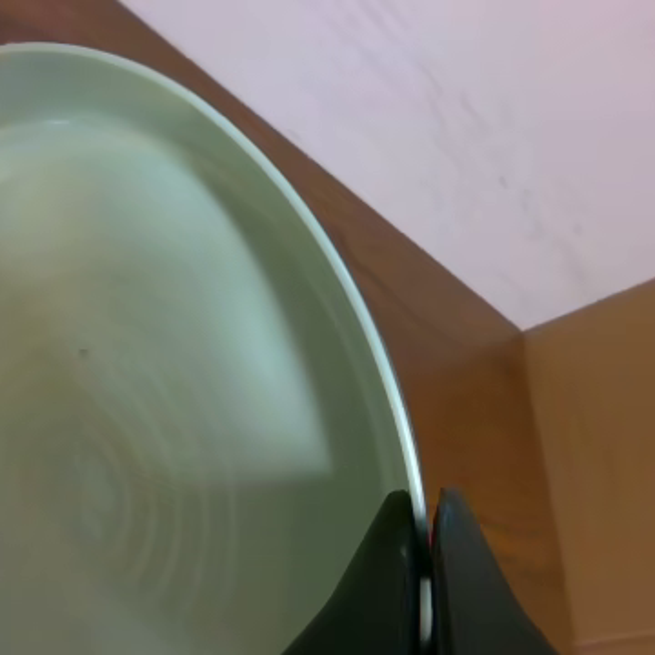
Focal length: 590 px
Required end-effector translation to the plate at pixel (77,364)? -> left by 0.07 metres, up by 0.01 metres and forward by 0.04 metres
